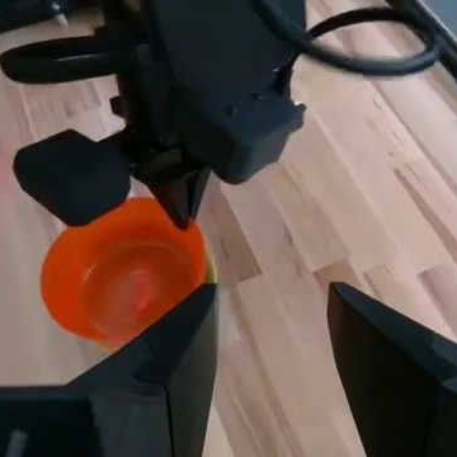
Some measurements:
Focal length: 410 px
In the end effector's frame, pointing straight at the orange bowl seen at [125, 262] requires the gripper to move down.
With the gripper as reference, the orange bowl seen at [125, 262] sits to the left.
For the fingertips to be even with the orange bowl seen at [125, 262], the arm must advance 237 mm.
